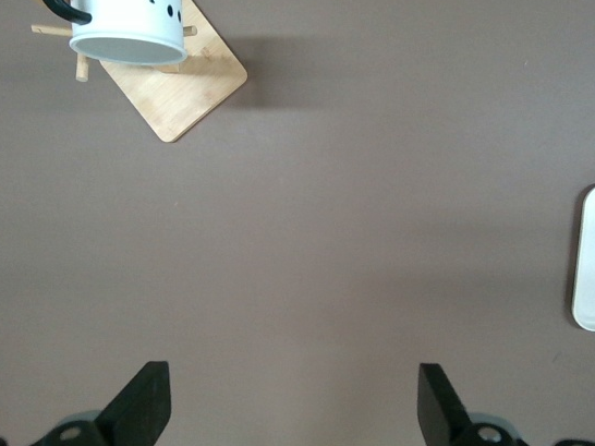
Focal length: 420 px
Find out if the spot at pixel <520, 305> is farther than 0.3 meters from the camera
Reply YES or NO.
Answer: YES.
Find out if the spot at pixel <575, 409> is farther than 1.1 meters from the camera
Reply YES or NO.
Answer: NO.
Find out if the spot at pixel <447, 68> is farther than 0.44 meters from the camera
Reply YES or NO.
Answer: YES.
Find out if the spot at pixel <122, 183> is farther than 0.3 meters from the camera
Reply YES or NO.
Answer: YES.
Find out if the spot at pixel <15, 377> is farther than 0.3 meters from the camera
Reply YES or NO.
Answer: YES.
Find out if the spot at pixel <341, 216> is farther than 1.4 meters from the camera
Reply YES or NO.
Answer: NO.
